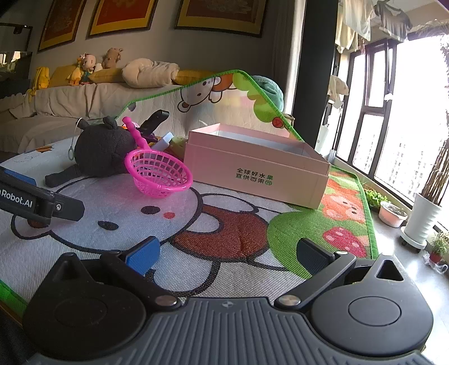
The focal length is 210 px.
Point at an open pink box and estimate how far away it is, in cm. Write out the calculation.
Position in the image: (258, 166)
Endpoints: (185, 146), (328, 179)
Apparent size = √((328 − 185)² + (179 − 146)²) = 147 px
Actual size ≈ 19.4 cm
Distance from the camera = focal length × actual size / apparent size = 210 × 19.4 / 147 = 27.7 cm
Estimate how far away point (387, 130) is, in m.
2.091
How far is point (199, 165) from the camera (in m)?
0.274
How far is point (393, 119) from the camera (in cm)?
198.0
